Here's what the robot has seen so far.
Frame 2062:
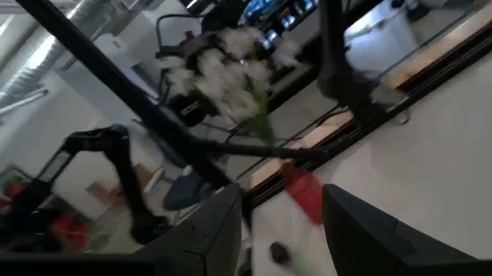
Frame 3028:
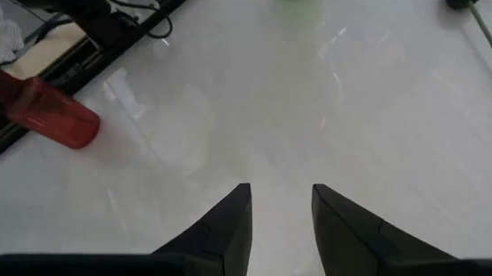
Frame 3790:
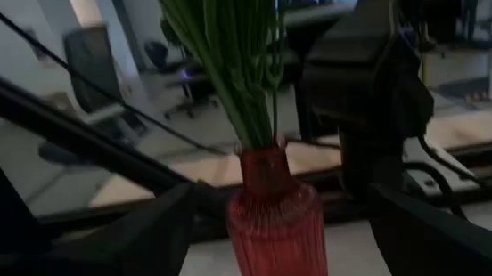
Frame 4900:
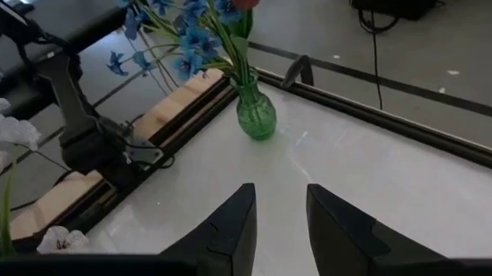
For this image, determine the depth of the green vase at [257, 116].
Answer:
52.8 cm.
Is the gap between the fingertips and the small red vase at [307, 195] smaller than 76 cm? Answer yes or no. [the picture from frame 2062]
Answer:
Yes.
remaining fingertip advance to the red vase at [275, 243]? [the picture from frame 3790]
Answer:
3.2 cm.
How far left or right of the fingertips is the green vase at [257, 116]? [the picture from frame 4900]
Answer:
Left 0.9 cm.
